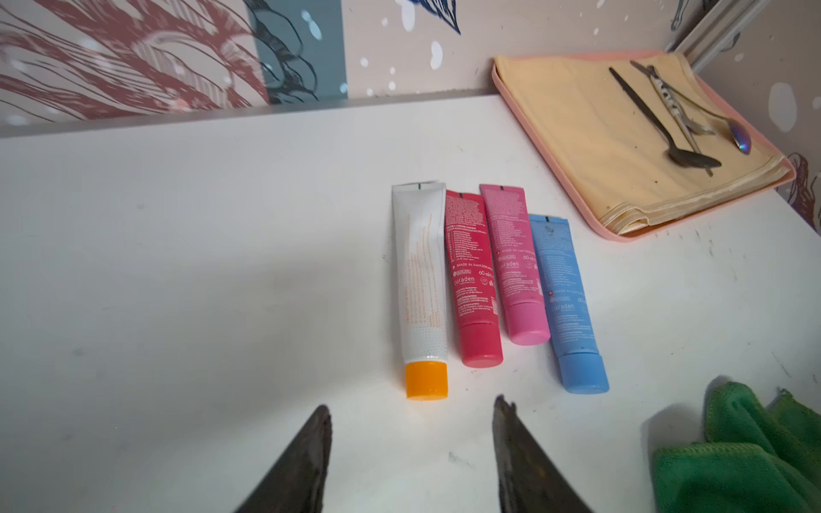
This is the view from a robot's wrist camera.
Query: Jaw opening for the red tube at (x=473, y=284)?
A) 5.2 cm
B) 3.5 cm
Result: B)
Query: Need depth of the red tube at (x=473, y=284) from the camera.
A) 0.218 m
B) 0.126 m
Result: A)
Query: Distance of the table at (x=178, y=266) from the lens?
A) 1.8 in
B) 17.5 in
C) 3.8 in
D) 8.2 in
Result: D)
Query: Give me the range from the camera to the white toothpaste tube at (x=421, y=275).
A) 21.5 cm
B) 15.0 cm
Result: A)
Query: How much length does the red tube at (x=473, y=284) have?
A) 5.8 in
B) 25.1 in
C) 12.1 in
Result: A)
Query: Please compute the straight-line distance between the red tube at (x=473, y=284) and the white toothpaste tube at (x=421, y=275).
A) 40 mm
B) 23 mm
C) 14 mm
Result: A)
